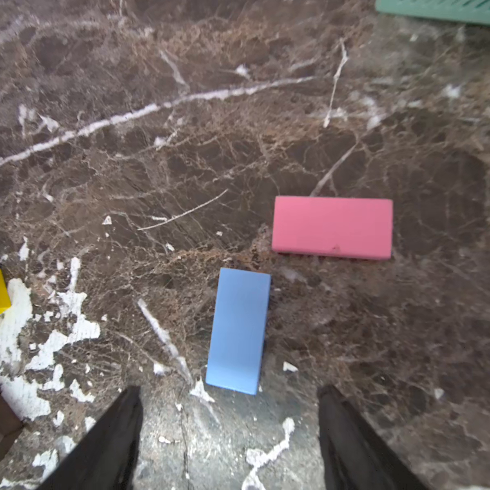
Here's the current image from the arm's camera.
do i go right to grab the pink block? yes
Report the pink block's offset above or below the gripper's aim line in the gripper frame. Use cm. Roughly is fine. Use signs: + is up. 3
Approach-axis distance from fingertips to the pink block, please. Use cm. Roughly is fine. 7
